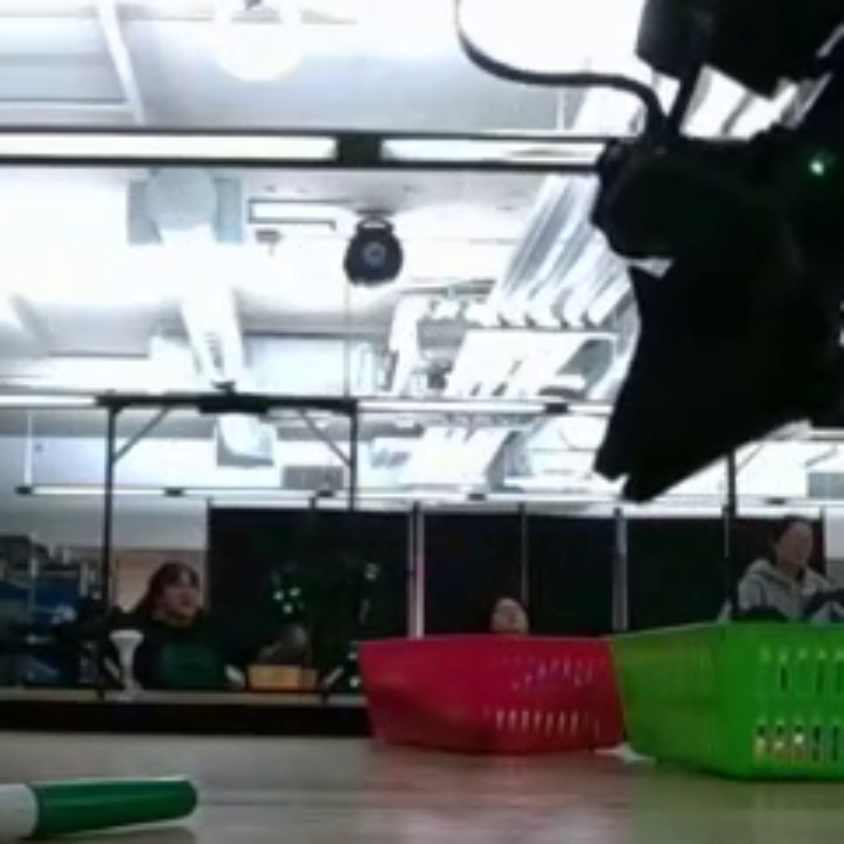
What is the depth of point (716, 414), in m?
0.474
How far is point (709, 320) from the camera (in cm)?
40.6
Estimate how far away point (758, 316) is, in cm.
41.4
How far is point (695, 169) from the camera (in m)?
0.379
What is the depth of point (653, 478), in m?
0.479
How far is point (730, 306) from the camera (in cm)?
40.4
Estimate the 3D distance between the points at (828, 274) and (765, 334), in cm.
5.5
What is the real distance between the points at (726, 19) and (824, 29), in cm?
3.5
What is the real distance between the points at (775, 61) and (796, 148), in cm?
4.1
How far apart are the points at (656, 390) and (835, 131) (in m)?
0.111
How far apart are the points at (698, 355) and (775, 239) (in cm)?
6.7
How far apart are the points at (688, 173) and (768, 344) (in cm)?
12.6
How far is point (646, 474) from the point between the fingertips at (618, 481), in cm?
1.9
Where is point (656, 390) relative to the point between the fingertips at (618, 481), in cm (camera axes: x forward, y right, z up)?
-3.4, 0.5, 3.2
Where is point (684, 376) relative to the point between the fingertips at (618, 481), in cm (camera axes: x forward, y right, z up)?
-4.1, 1.4, 3.6
